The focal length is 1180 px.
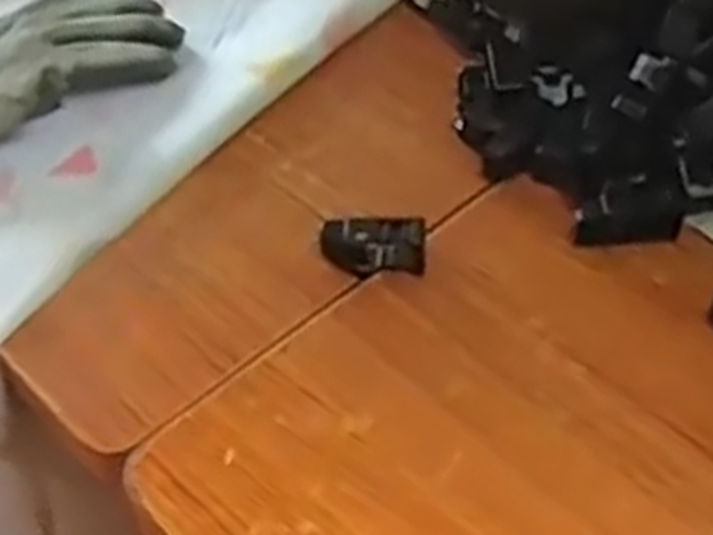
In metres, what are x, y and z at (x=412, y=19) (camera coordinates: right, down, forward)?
(0.032, -0.144, 0.680)

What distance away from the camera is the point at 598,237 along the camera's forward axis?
553mm

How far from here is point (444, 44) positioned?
2.177 feet

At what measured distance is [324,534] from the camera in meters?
0.467

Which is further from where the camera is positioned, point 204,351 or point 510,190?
point 510,190

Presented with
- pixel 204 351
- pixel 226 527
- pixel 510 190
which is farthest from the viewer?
pixel 510 190

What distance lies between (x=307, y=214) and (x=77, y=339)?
0.127 m

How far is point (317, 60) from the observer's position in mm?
656

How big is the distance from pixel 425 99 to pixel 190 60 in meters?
0.133

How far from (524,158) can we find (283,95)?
5.51 inches

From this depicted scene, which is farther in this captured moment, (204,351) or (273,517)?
(204,351)

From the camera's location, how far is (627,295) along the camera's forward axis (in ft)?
1.769

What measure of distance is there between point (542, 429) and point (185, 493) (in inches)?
5.88

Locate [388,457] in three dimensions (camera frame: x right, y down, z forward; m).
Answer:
(0.013, 0.078, 0.485)

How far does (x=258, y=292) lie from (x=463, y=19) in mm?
209

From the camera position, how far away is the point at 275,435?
1.624 feet

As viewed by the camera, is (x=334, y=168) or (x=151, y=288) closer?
(x=151, y=288)

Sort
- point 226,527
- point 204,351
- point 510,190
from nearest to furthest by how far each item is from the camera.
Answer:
point 226,527 → point 204,351 → point 510,190

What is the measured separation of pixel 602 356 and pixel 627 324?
0.071 ft

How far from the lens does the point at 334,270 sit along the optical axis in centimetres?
55.8

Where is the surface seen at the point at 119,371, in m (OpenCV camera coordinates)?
(-0.104, 0.046, 0.522)

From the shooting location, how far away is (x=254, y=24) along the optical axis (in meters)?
0.675

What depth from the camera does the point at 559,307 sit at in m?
0.536
